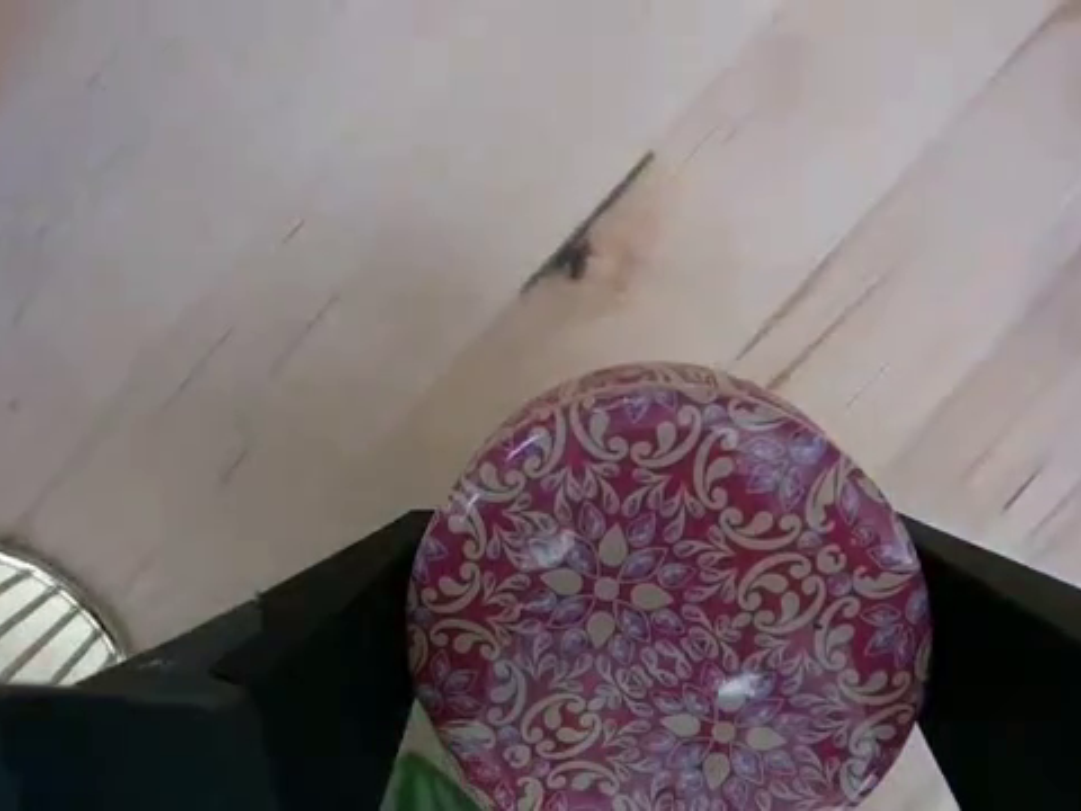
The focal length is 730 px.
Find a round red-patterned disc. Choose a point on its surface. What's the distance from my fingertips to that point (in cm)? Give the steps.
Where the fingertips would meet: at (630, 539), depth ≈ 11.0 cm
Round red-patterned disc: at (669, 607), depth ≈ 7.9 cm
Ahead = object depth − fingertip depth = 7.9 − 11.0 = -3.1 cm
Right of the fingertips ≈ 0.2 cm
Down from the fingertips ≈ 0.2 cm
Distance = √(ahead² + right² + down²) = √((-3.1)² + 0.2² + 0.2²) = 3.1 cm
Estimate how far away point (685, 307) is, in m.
0.151
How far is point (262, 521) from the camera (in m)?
0.141
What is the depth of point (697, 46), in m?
0.143
